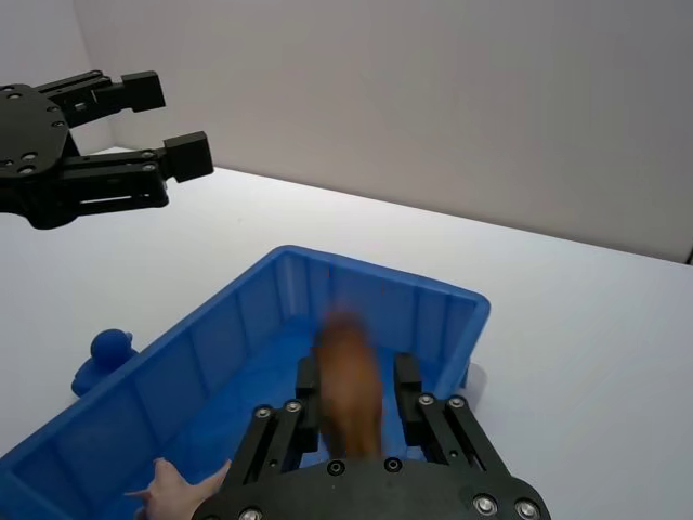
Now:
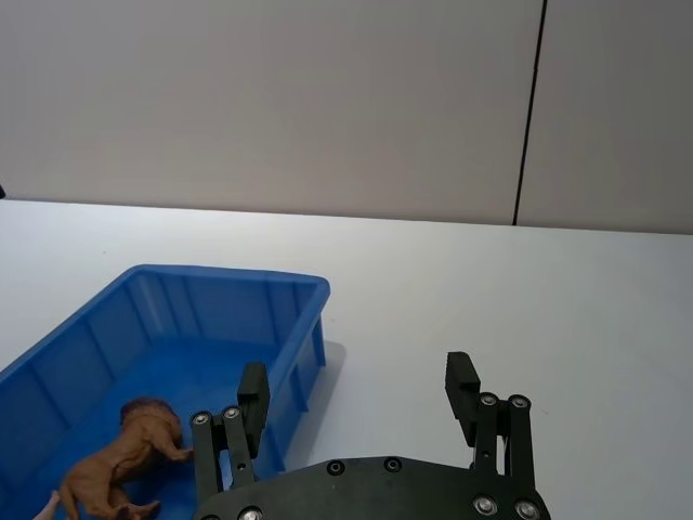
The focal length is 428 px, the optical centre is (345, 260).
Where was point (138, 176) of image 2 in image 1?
[277, 148]
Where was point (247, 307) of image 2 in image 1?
[390, 308]
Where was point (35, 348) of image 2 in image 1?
[193, 313]
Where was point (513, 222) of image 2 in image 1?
[687, 260]
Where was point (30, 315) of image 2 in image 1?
[173, 270]
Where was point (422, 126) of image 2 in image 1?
[600, 136]
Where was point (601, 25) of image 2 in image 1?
out of view
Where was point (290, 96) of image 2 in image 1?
[452, 87]
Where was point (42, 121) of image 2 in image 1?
[201, 85]
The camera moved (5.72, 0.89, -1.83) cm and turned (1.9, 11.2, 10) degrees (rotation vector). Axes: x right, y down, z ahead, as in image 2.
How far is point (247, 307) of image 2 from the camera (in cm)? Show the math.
Match in image 1: (390, 308)
Lens distortion: small
Corrected for the turn = (390, 308) rotated by (-1.9, -11.2, -10) degrees = (315, 321)
Shift in x = 315 - 247 = 68 px
Pixels from centre = 315 - 345 = -30 px
Depth = (focal length * move right - pixels from centre * move ahead) / shift = (428 * 5.72 - (-30) * (-1.83)) / 68 = (2448.16 - 54.9) / 68 = 2393.26 / 68 = 35.2 cm
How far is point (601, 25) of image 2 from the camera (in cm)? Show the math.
Match in image 1: out of view, so can't triangulate
Depth ~ 40.4 cm
